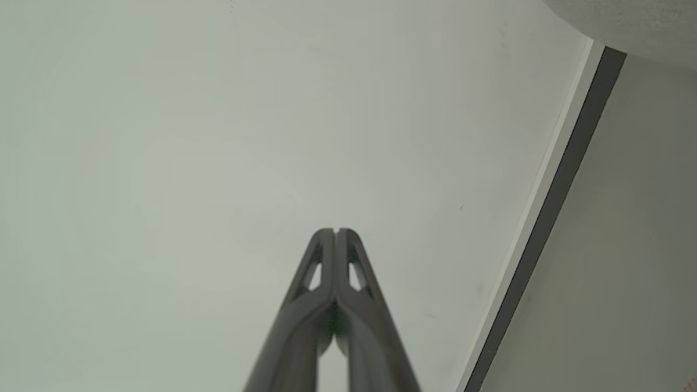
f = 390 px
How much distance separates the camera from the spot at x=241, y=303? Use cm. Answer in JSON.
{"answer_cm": 78.0}
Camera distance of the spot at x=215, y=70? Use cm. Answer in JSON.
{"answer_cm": 57.1}
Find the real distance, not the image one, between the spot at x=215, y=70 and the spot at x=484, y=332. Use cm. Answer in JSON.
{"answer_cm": 77.2}
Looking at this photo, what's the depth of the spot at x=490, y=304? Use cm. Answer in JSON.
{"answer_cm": 83.2}
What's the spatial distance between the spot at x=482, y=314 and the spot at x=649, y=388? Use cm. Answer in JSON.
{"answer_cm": 35.9}
